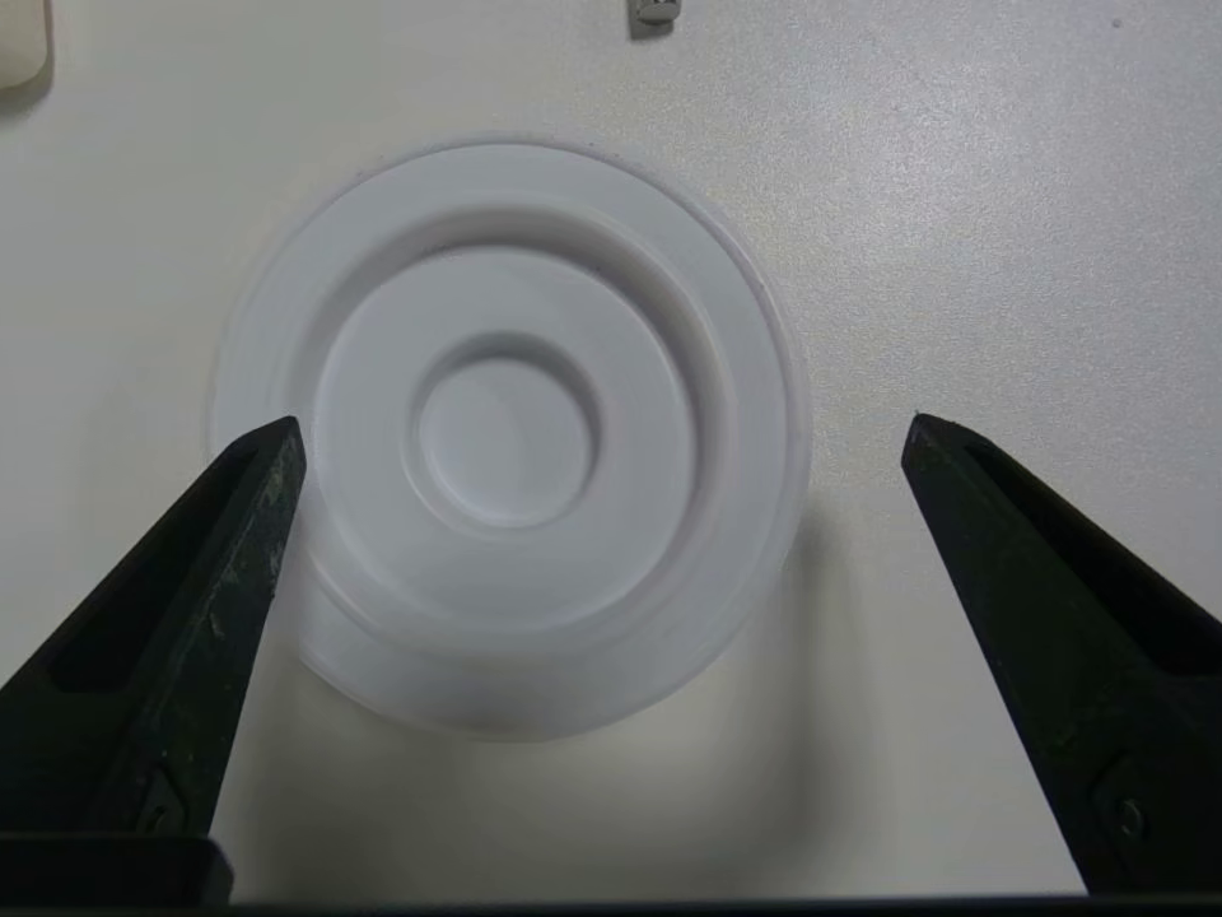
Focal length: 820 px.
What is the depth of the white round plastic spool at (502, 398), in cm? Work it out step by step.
Actual span ~ 10.0 cm
Opposite edges: (413, 157), (620, 717)
Apparent span = sqrt((620 - 413)**2 + (717 - 157)**2) = 597 px
Depth = focal length * actual span / apparent span = 820 * 10.0 / 597 = 13.7 cm
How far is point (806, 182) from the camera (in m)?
0.16
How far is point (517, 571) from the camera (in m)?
0.15
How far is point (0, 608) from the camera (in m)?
0.19
